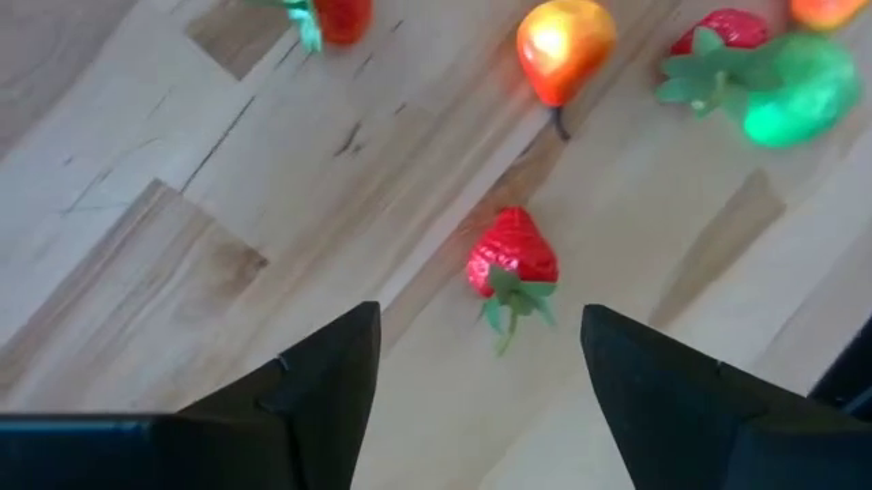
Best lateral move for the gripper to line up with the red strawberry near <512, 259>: right.
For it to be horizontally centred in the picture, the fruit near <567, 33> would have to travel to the left.
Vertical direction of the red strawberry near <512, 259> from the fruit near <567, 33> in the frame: down
